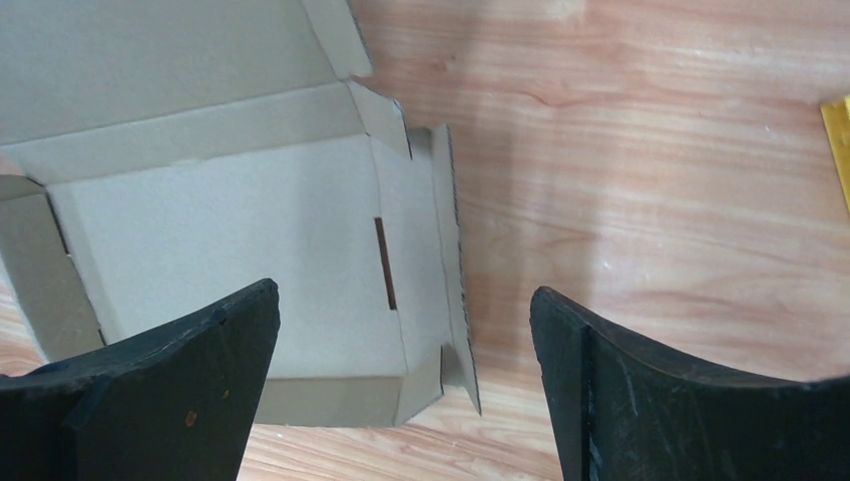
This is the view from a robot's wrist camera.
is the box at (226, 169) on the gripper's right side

No.

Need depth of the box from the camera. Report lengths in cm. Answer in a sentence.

By my estimate, the box is 25 centimeters from the camera.

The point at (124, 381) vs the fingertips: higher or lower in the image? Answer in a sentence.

In the image, the point at (124, 381) appears lower than the fingertips.

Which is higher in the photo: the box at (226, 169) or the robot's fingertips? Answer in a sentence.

In the photo, the box at (226, 169) appears higher than the robot's fingertips.

